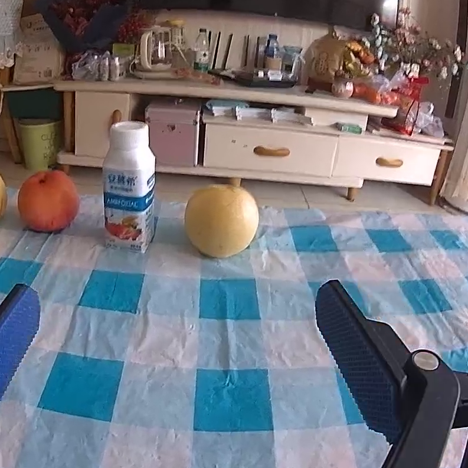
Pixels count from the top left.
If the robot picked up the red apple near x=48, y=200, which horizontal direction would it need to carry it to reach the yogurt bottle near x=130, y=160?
right
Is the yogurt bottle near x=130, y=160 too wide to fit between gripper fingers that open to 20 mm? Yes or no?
yes
